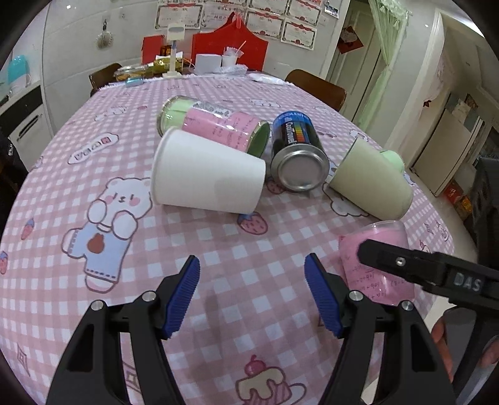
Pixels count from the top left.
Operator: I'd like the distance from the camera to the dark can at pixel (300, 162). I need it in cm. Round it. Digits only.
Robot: 19
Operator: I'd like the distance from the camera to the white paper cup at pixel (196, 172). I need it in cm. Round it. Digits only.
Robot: 14
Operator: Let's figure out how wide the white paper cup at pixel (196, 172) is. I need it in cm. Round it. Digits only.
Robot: 6
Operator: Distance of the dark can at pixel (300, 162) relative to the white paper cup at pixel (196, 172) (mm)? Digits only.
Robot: 104
